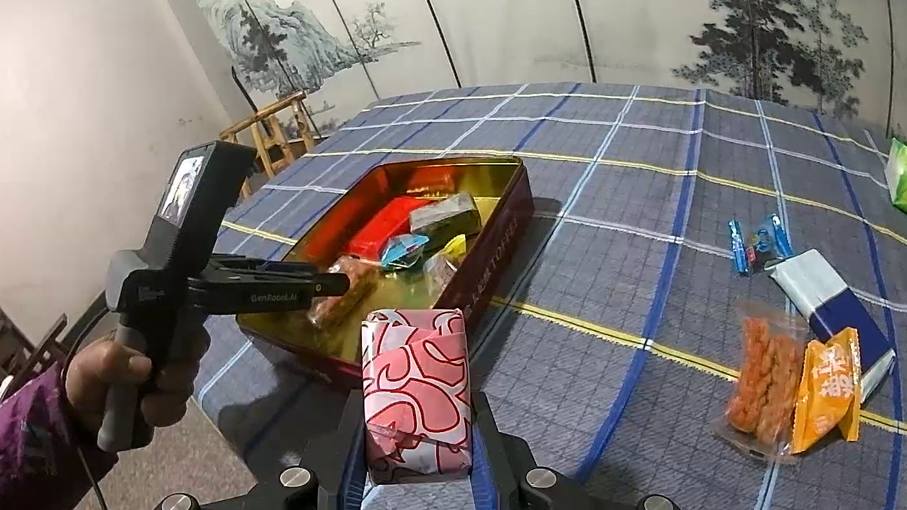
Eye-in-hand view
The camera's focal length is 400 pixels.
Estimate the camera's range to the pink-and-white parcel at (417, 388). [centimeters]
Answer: Approximately 10.7 cm.
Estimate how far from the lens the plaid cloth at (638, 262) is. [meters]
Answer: Approximately 0.264 m.
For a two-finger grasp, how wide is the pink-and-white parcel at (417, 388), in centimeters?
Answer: Approximately 2.9 cm.
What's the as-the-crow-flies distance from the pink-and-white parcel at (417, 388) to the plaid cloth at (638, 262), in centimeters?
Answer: Approximately 23.4 cm.
